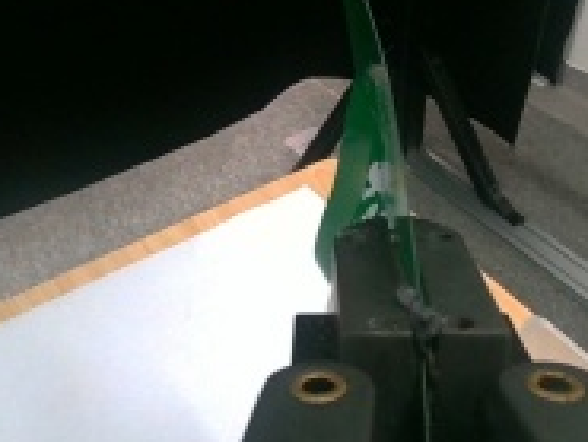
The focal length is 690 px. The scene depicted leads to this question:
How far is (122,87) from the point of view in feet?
4.44

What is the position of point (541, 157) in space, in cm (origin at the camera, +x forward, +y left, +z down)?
(171.3, -62.7, -16.0)

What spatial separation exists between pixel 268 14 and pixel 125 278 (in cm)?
102.4

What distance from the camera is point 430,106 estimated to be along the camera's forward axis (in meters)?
1.88

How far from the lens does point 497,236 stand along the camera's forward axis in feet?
4.94

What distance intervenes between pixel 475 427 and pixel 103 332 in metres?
0.46

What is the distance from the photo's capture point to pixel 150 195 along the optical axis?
1.56 metres

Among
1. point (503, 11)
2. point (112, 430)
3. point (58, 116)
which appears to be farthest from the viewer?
point (503, 11)

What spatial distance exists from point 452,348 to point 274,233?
496 mm

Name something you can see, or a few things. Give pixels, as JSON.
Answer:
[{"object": "thin pouch", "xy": [360, 147]}]

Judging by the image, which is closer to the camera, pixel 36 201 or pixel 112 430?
pixel 112 430

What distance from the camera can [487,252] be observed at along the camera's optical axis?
4.848ft

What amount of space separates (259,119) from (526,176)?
67.8cm

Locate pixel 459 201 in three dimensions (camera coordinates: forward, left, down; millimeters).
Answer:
(1610, -391, -44)

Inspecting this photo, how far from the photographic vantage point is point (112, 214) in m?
1.52

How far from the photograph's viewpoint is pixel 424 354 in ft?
0.26

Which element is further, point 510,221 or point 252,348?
point 510,221

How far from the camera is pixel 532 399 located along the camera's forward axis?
0.07 metres
